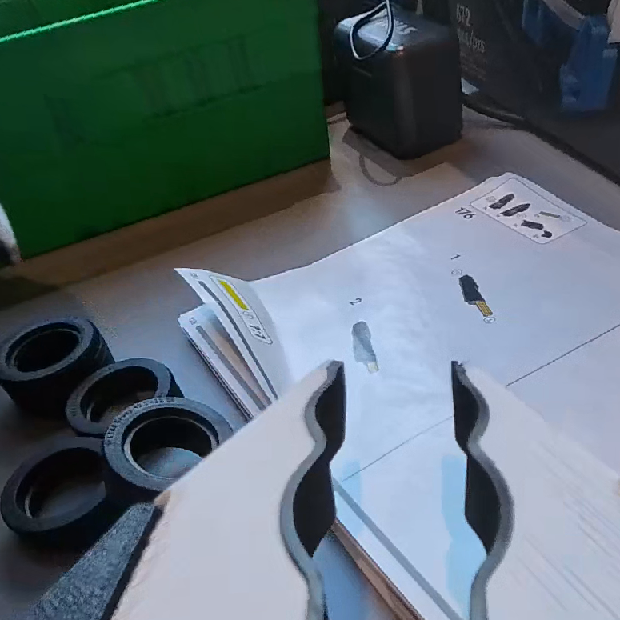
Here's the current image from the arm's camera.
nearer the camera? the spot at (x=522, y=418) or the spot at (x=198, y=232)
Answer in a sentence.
I'd say the spot at (x=522, y=418).

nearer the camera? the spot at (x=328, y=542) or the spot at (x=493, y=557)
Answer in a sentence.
I'd say the spot at (x=493, y=557).

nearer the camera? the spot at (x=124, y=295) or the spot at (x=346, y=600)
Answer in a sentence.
I'd say the spot at (x=346, y=600).

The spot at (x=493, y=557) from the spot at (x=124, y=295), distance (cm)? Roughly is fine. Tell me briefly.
~29 cm

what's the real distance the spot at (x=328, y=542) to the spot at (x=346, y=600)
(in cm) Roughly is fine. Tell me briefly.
2 cm or so.

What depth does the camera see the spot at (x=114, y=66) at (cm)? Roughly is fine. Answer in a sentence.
The depth is 36 cm.

